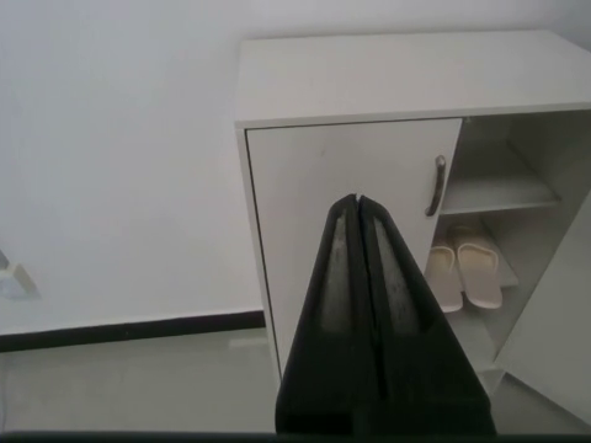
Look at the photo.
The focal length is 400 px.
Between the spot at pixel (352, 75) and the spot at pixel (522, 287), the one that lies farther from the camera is the spot at pixel (522, 287).
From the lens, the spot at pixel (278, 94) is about 45.2cm away.
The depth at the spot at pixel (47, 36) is 61.4cm.
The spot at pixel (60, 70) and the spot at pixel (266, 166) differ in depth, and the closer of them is the spot at pixel (266, 166).
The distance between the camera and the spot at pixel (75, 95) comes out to 67.1cm.
